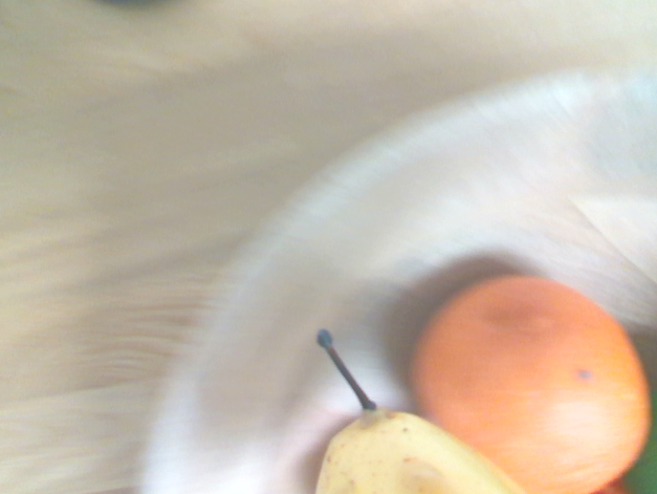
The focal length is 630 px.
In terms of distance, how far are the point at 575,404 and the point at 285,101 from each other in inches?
7.65

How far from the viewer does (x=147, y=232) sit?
0.323 metres

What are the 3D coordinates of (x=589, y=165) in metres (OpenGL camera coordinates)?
(0.098, 0.031, -0.240)

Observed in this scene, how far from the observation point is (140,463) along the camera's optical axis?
0.315 m

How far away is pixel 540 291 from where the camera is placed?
0.754 feet

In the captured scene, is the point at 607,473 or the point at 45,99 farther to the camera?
the point at 45,99

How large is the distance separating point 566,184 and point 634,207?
0.100 ft

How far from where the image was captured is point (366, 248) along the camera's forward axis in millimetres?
245

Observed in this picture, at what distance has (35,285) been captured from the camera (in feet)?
1.087

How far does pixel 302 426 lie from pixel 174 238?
0.120 metres

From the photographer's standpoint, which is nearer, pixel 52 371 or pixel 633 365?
pixel 633 365

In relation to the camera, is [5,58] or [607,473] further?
[5,58]

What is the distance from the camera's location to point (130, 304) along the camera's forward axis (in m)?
0.321

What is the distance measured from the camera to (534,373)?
0.694 ft

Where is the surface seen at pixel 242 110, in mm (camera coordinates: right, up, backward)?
(-43, 69, -321)

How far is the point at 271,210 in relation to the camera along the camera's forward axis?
12.34 inches

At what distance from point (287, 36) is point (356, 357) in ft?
0.546

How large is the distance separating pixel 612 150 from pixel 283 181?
0.149 metres

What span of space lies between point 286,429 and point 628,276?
15.1 centimetres

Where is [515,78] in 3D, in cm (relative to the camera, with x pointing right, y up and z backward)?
(8.8, 8.0, -30.2)

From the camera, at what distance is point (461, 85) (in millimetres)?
305
